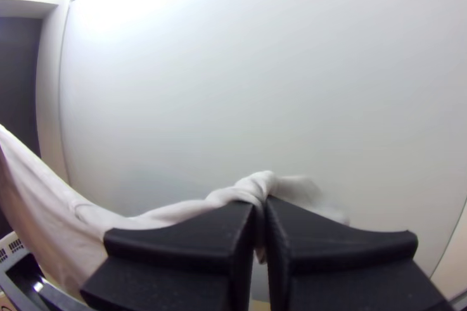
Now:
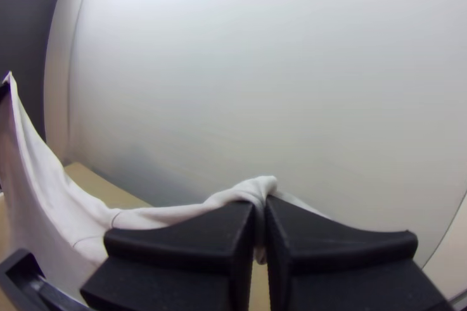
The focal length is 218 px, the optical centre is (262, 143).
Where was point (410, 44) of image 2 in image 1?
[391, 98]
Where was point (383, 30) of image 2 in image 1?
[360, 89]
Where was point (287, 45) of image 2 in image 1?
[261, 123]
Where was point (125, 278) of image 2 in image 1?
on the gripper
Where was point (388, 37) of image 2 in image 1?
[365, 97]
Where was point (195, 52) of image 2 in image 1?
[175, 135]
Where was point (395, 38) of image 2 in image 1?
[373, 96]
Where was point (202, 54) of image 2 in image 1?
[182, 137]
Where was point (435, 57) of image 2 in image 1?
[418, 106]
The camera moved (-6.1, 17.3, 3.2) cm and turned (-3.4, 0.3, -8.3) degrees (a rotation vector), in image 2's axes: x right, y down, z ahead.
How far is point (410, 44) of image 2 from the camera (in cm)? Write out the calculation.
In image 1: (391, 98)
Lens distortion: too large to triangulate
Depth by eye ~ 44.0 cm
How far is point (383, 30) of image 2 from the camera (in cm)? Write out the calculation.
In image 1: (360, 89)
Lens distortion: too large to triangulate
Depth by eye ~ 45.2 cm
